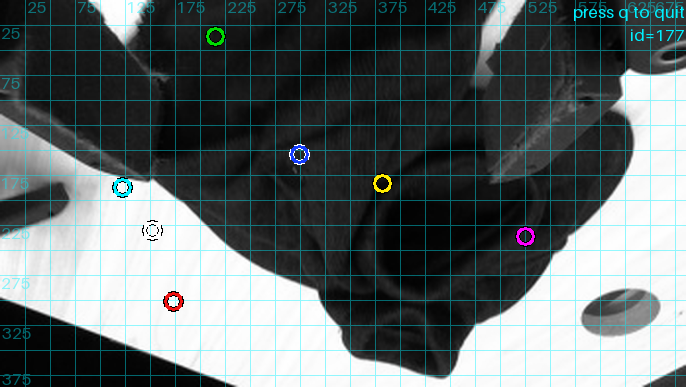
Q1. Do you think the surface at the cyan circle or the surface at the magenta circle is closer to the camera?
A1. surface at the magenta circle

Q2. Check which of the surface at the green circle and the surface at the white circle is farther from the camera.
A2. surface at the white circle

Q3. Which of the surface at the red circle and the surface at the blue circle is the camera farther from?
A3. surface at the red circle

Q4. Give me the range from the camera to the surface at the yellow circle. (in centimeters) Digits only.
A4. 16.9

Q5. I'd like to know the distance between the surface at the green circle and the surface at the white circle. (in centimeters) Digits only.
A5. 15.3

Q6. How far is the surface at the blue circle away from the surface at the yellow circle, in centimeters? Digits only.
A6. 3.4

